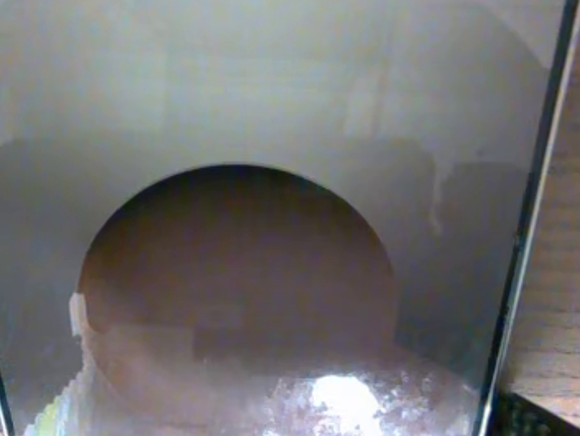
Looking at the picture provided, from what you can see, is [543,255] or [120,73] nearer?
[120,73]

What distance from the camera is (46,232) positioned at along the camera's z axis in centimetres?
7.4

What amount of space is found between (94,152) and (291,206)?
2.8 cm

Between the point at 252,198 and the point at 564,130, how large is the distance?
0.045 m

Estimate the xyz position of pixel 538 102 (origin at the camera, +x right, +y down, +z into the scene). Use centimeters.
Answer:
(3.2, -1.5, 7.5)

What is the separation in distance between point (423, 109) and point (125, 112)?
0.039m

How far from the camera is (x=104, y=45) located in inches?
2.57

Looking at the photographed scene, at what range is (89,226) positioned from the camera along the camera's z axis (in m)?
0.074

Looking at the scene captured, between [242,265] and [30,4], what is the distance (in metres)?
0.044

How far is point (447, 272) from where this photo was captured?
0.082 metres

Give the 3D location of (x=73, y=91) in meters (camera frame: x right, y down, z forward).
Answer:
(-0.028, -0.016, 0.067)

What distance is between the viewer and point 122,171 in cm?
7.1

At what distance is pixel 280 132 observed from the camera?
0.235ft

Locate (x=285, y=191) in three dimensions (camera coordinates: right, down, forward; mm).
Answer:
(-1, -4, 75)

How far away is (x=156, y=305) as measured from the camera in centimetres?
7.9

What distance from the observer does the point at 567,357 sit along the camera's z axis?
0.096m

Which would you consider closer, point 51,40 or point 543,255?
point 51,40

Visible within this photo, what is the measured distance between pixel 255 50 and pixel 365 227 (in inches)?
1.14

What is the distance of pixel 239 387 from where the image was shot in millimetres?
86
